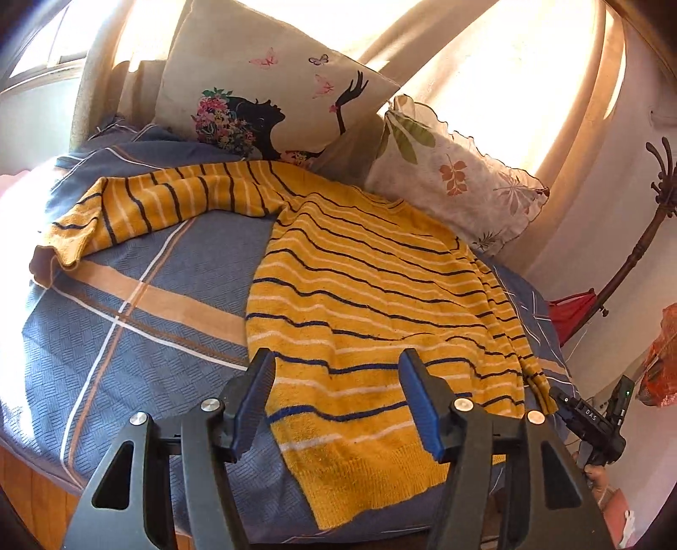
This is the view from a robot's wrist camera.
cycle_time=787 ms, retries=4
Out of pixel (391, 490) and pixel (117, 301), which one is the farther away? pixel (117, 301)
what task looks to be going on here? Probably folding or spreading out clothing
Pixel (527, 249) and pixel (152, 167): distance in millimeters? around 929 mm
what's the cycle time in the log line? The cycle time is 787 ms.
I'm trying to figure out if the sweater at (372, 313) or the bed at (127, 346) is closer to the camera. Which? the bed
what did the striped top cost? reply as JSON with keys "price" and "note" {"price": null, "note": "can't tell the price from the photo"}
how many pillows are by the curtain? Two pillows
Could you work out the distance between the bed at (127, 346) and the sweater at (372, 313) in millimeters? around 226 mm
